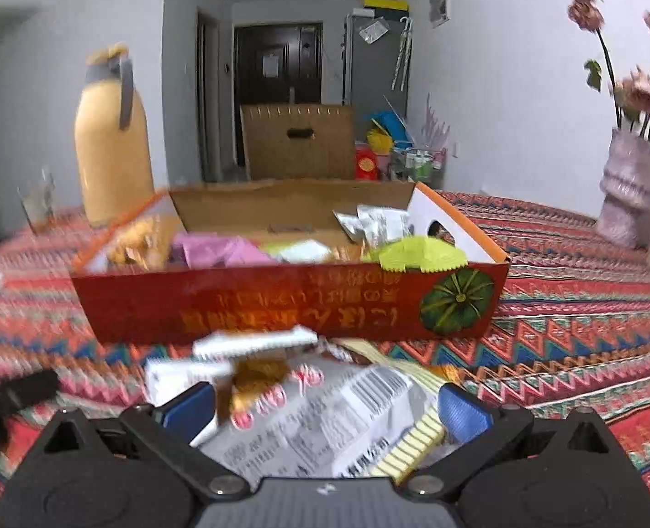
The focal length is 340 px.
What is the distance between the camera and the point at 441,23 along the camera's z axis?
1.747m

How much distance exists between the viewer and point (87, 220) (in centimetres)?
52.3

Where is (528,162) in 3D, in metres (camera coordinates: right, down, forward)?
(0.756, -0.404, 1.078)

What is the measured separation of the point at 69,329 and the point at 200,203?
0.745ft

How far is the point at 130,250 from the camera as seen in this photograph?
21.7 centimetres

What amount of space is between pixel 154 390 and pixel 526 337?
0.950ft

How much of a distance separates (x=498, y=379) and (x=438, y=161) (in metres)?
1.975

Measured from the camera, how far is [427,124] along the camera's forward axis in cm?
224.1

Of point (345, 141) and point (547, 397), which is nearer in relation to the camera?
point (547, 397)

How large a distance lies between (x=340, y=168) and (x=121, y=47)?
86.2 centimetres

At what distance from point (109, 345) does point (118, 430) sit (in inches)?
8.07

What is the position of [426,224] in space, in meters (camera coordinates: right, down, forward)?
(0.115, -0.046, 0.375)

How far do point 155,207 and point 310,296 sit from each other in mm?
248

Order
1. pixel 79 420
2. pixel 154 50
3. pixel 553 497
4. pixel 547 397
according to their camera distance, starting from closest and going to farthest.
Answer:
pixel 553 497 → pixel 79 420 → pixel 547 397 → pixel 154 50

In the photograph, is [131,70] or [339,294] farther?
[131,70]

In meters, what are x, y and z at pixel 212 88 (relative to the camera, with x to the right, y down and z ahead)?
(-1.291, -2.074, 3.428)

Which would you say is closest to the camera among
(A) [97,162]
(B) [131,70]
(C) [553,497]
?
(C) [553,497]

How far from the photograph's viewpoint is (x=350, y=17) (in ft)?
7.854

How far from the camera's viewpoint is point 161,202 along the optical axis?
0.375m

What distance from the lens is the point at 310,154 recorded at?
1.135m

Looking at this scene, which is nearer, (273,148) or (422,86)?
(273,148)

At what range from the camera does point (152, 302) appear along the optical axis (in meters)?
0.214

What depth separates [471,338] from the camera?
0.832 feet
